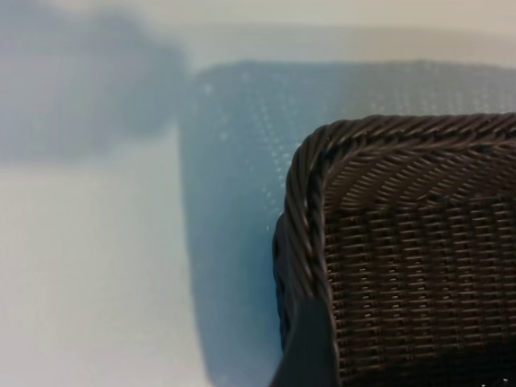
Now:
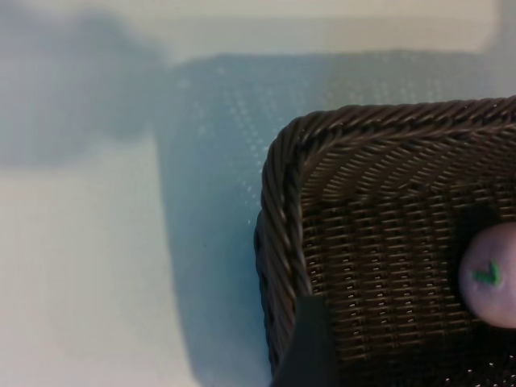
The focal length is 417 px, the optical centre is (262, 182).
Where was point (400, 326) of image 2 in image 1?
[415, 338]
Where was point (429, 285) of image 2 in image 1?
[446, 298]
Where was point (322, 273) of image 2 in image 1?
[339, 282]
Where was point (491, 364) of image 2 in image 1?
[505, 379]
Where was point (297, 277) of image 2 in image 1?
[318, 284]
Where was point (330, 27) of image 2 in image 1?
[354, 37]
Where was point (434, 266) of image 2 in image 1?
[451, 279]
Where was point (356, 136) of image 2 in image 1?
[380, 146]
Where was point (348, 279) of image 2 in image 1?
[365, 288]
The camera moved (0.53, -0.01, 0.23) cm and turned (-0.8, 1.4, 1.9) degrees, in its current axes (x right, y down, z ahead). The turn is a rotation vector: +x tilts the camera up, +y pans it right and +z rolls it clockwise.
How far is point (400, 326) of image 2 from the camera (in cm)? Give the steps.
Same point in image 1: (415, 338)
Lens distortion: small
With the camera's turn undone = (415, 338) rotated by (0.8, -1.4, -1.9) degrees = (408, 325)
Parallax in x = 408 - 400 = 8 px, too small to triangulate
Estimated depth: about 24.7 cm
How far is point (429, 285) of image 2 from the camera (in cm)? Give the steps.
Same point in image 1: (446, 298)
Lens distortion: small
With the camera's turn undone = (446, 298) rotated by (0.8, -1.4, -1.9) degrees = (437, 285)
Parallax in x = 437 - 429 = 8 px, too small to triangulate
Estimated depth: about 25.5 cm
